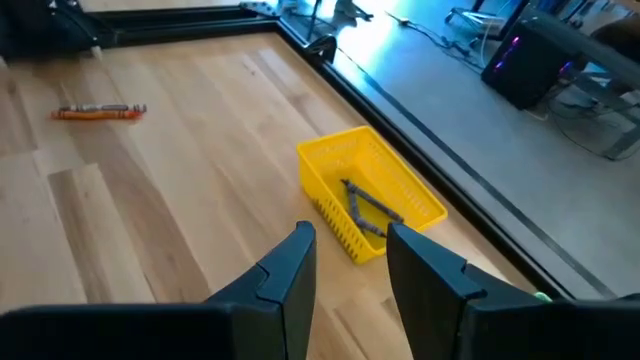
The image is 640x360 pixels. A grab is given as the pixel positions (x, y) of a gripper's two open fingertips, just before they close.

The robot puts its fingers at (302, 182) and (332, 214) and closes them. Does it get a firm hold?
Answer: No

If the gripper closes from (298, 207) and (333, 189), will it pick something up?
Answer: Yes

